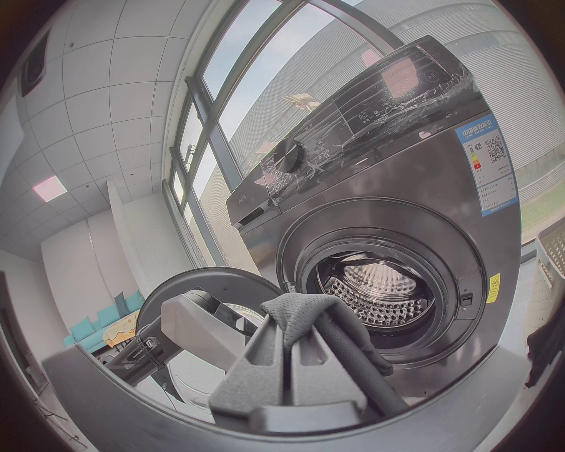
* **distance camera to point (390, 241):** 0.204 m
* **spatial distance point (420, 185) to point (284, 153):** 0.213 m
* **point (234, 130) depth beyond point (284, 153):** 1.068 m
